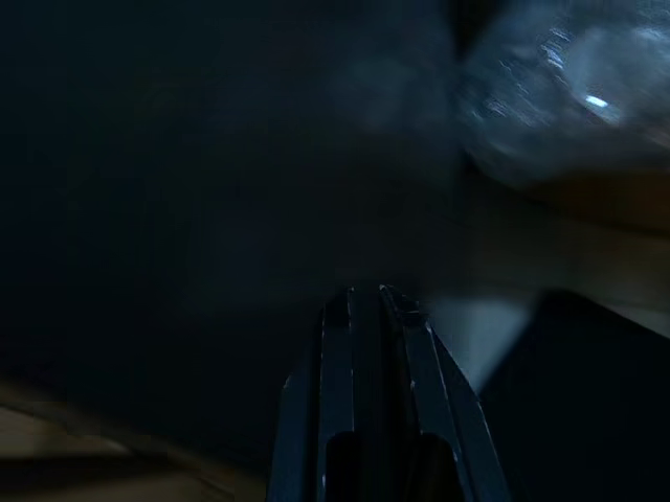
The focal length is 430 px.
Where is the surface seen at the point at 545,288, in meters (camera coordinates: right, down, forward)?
(0.408, 0.077, 0.844)

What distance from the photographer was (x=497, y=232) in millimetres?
924

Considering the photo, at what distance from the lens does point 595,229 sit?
880mm

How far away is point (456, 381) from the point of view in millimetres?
76

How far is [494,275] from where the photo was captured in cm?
88.0

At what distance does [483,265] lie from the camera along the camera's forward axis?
89.1cm

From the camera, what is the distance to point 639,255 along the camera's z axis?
83.9cm

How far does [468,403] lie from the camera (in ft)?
0.236

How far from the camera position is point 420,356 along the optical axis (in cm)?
7.9

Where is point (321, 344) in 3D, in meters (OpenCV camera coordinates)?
(-0.004, 0.018, 0.081)

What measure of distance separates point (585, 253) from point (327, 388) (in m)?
0.938

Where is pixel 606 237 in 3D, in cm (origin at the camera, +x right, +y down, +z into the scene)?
(54.7, -2.4, 86.9)

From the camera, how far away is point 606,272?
84.0 centimetres
